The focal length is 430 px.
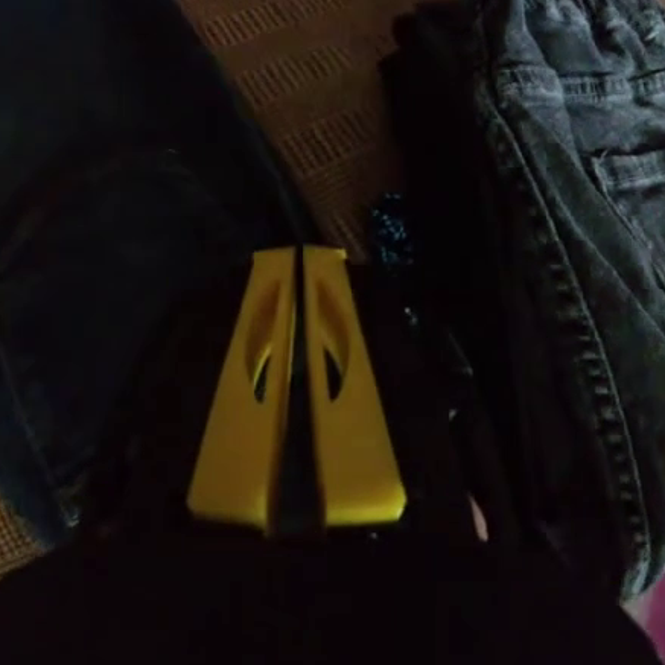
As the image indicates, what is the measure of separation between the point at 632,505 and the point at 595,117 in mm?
240

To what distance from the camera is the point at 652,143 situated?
0.25m

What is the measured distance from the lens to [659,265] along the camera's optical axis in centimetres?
23.0

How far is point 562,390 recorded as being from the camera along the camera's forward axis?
22.9 cm

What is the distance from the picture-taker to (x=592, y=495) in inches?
8.46

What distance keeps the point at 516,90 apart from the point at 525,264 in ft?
0.33

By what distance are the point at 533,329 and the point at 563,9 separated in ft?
0.80

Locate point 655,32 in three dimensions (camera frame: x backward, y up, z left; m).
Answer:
(-0.261, 0.248, -0.297)

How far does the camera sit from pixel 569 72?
9.22 inches

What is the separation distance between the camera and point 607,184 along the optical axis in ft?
0.77

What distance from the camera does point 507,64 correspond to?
20.8 centimetres

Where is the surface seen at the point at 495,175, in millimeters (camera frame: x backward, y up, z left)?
(-229, 87, -95)

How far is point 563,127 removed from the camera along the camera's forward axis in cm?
22.3

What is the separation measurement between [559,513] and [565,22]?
32.9cm

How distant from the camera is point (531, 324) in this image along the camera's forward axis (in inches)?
9.30

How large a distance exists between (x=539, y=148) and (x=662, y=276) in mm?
117

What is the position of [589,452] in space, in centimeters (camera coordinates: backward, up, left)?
(-21.8, -7.1, -14.2)

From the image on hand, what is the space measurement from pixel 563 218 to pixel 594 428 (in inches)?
4.59
